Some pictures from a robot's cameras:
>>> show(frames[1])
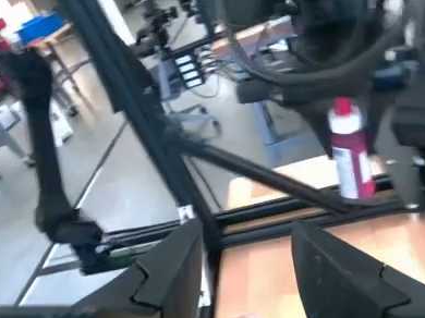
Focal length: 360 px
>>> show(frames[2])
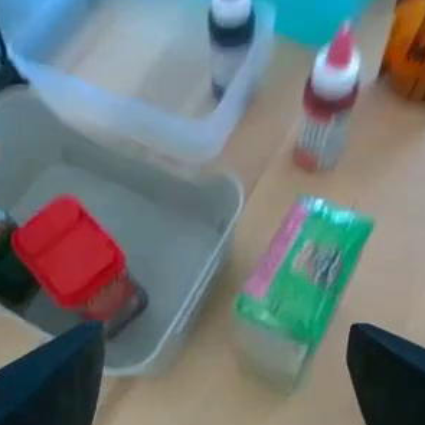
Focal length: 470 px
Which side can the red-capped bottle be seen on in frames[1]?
Right
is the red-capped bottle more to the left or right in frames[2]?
Right
